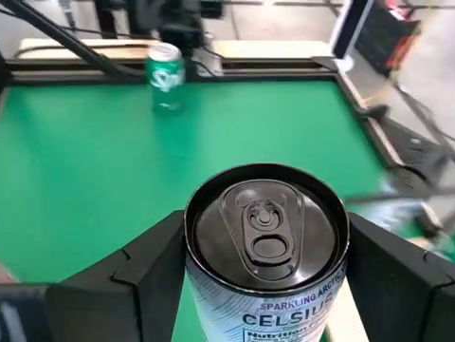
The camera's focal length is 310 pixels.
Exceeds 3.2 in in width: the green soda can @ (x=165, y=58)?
no
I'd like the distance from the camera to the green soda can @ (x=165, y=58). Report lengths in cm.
I'd say 52.3 cm.
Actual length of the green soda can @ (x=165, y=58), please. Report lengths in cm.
It's about 11.8 cm long.
